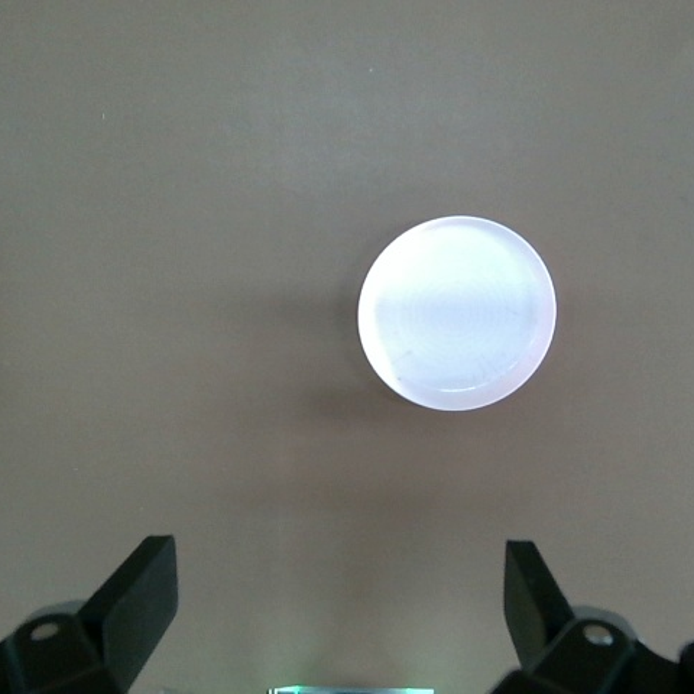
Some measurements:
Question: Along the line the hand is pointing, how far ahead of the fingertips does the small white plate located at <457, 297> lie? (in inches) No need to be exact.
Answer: 15 in

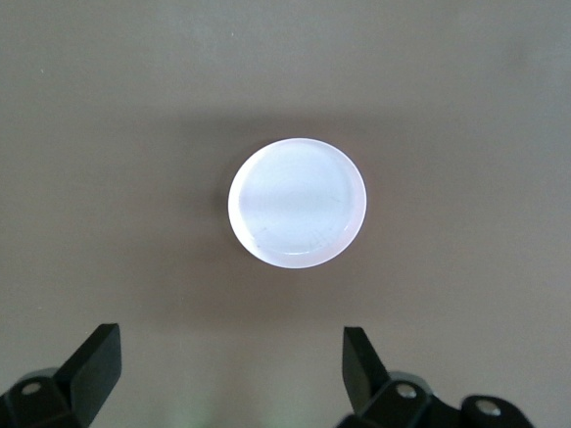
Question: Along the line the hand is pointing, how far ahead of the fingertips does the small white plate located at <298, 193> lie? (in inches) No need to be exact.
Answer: 14 in

